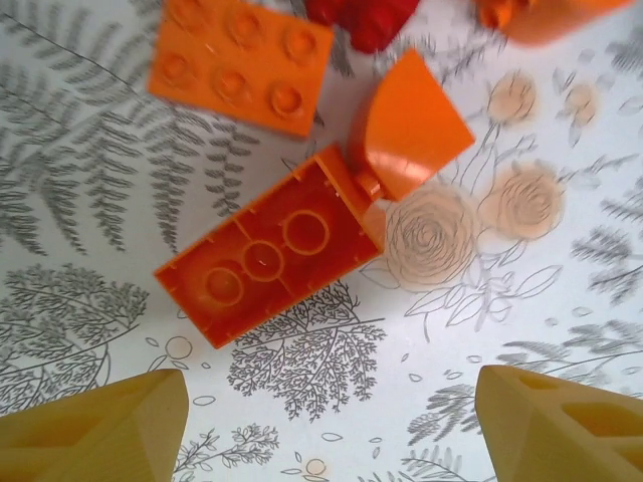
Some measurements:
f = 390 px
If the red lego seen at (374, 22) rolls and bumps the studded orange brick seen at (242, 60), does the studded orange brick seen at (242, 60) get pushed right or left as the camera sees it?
left
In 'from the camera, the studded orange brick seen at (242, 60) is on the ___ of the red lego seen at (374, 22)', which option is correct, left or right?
left
